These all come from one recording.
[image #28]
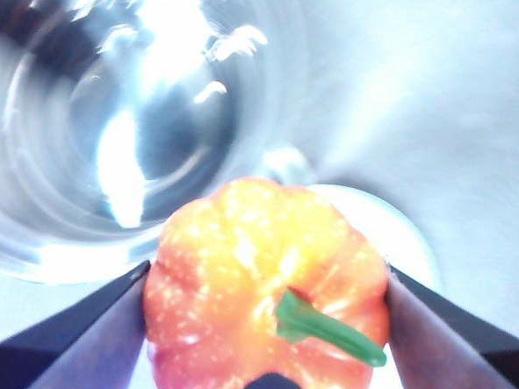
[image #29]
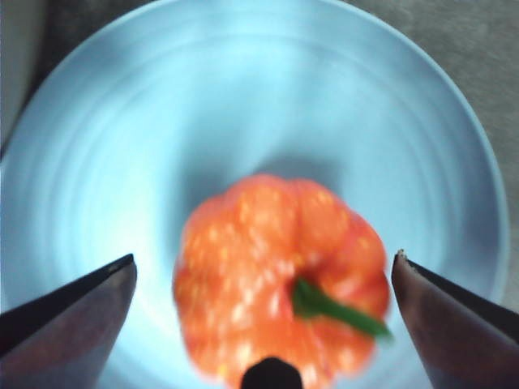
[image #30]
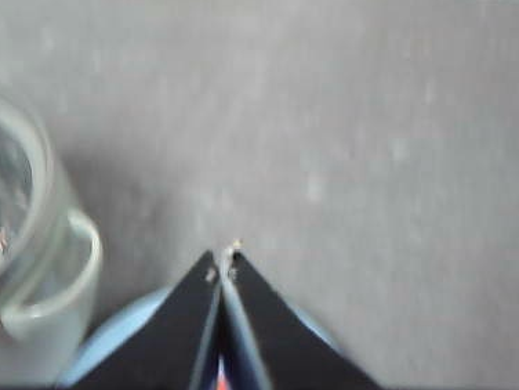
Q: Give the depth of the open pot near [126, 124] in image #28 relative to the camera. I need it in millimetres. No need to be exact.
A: Approximately 344 mm.
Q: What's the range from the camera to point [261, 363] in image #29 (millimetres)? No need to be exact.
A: 103 mm from the camera.
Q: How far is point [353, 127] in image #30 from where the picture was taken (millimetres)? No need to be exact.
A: Looks like 581 mm.
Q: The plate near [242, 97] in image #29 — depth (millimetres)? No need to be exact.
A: It's roughly 165 mm from the lens.
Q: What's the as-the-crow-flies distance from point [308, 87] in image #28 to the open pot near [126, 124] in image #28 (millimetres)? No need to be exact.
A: Looks like 167 mm.
